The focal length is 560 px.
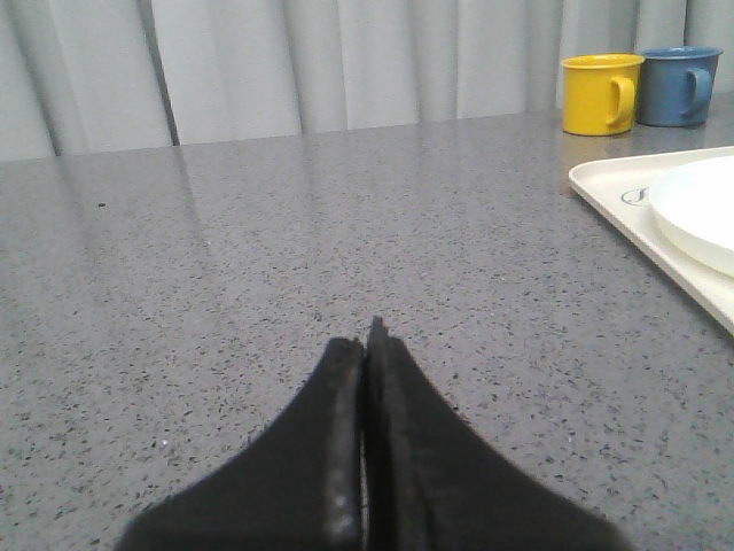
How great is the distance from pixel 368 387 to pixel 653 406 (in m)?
0.157

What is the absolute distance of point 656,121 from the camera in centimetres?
58.0

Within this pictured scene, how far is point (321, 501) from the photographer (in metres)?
0.064

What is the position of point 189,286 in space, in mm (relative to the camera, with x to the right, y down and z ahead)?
(-110, 22, 347)

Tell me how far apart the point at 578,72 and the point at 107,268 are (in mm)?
458

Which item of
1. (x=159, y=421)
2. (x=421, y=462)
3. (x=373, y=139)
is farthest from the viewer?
(x=373, y=139)

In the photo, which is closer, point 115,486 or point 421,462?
point 421,462

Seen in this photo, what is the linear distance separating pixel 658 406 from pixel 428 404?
166 mm

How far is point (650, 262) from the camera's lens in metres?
0.321

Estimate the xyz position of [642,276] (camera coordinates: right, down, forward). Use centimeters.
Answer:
(15.0, 1.4, 30.9)

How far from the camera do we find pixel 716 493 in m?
0.179

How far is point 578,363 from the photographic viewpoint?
0.802ft

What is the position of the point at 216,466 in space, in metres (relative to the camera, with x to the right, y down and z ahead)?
(-0.056, 0.080, 0.208)

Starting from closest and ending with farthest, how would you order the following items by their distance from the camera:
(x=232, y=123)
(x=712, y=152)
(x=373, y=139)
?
1. (x=712, y=152)
2. (x=373, y=139)
3. (x=232, y=123)

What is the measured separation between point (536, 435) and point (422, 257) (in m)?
0.161

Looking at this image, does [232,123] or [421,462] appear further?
[232,123]

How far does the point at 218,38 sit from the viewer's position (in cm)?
65.0

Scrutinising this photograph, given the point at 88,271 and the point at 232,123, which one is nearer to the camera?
the point at 88,271

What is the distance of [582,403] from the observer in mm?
221

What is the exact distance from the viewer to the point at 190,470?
8.22 inches

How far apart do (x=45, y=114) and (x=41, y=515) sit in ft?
2.068

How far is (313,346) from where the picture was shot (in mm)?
275

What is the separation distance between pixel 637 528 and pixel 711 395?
0.077 m
